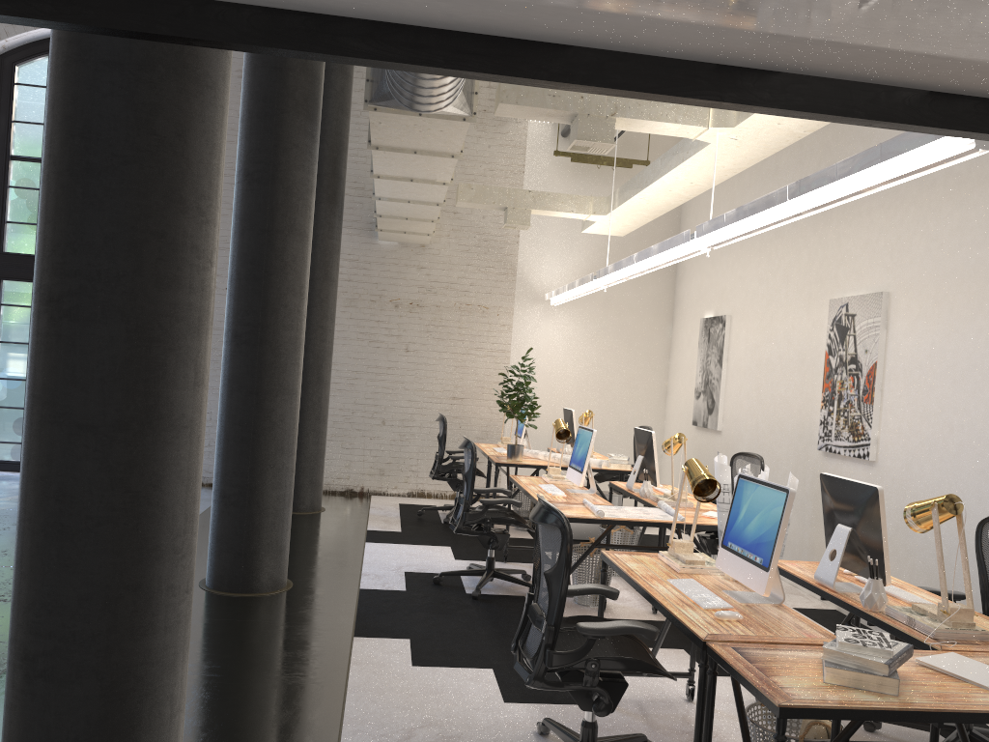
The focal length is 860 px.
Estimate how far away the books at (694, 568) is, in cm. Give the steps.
Opposite edges: (658, 553), (722, 572)
Actual size: about 31.4 cm
Size in the image = sqrt((722 - 658)^2 + (572 - 553)^2) = 67 px
Depth = focal length * actual size / size in the image = 860 * 31.4 / 67 = 403.0 cm
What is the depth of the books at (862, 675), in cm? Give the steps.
Opposite edges: (822, 663), (899, 691)
Actual size: about 24.7 cm
Size in the image = sqrt((899 - 822)^2 + (691 - 663)^2) = 82 px
Depth = focal length * actual size / size in the image = 860 * 24.7 / 82 = 259.0 cm
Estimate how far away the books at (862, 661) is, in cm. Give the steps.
Opposite edges: (822, 656), (912, 656)
Actual size: about 27.2 cm
Size in the image = 912 - 822 = 90 px
Depth = focal length * actual size / size in the image = 860 * 27.2 / 90 = 259.9 cm
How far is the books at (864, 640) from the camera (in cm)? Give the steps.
Opposite edges: (836, 635), (892, 646)
Actual size: about 17.6 cm
Size in the image = sqrt((892 - 836)^2 + (646 - 635)^2) = 57 px
Depth = focal length * actual size / size in the image = 860 * 17.6 / 57 = 265.5 cm
